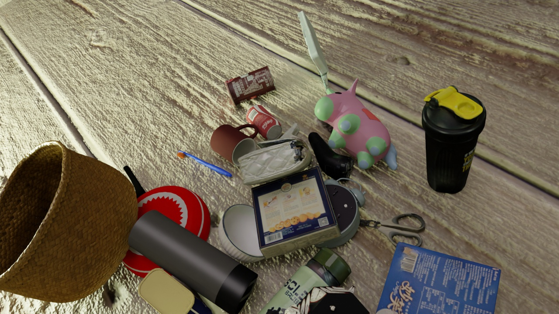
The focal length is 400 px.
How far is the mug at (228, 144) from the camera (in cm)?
94.0
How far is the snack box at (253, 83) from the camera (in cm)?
105.3
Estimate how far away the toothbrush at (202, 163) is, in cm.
96.4
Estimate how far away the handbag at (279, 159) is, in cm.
79.9
